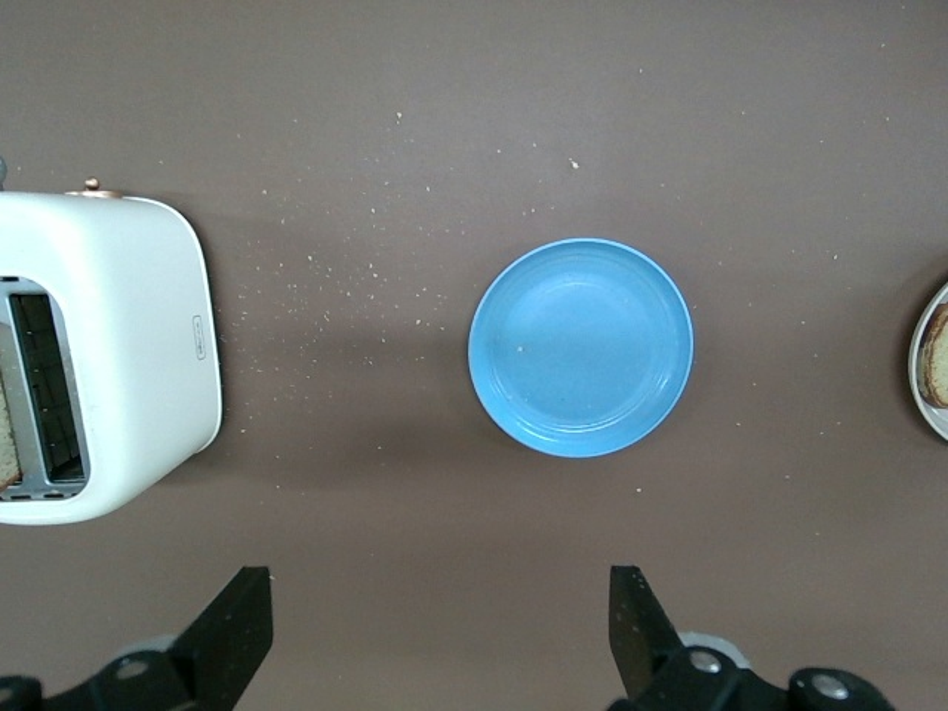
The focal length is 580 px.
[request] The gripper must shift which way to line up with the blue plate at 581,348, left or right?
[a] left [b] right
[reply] [b] right
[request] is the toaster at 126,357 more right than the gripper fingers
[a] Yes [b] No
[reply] [b] No
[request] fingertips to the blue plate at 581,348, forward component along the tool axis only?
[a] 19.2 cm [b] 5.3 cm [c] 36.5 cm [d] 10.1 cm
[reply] [c] 36.5 cm
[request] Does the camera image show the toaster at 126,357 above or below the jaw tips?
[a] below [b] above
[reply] [b] above
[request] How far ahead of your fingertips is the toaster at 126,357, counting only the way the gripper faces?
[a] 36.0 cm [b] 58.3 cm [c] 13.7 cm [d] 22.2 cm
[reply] [d] 22.2 cm
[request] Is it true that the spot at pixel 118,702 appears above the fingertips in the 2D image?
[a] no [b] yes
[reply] [a] no
